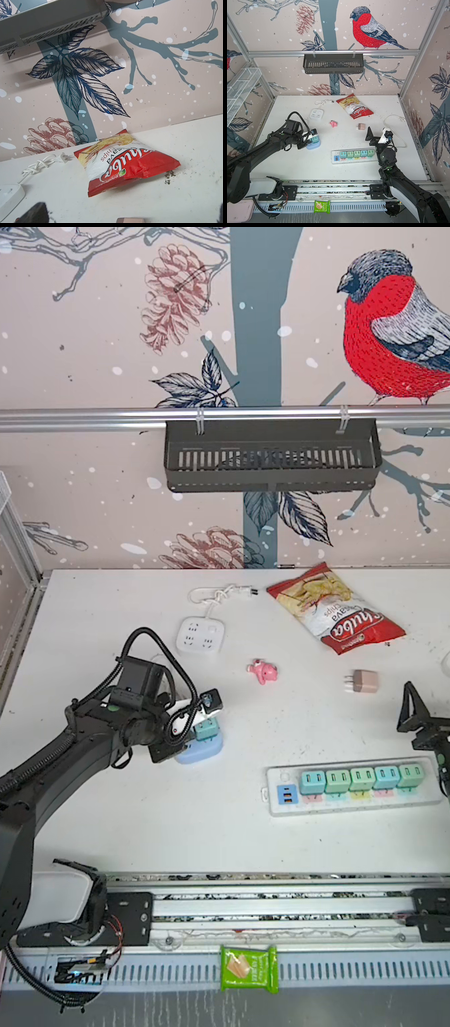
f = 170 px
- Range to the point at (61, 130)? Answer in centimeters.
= 68.8
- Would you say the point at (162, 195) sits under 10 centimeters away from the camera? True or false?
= False.
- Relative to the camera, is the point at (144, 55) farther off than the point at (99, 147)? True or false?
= True.
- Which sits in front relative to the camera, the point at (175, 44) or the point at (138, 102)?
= point at (175, 44)
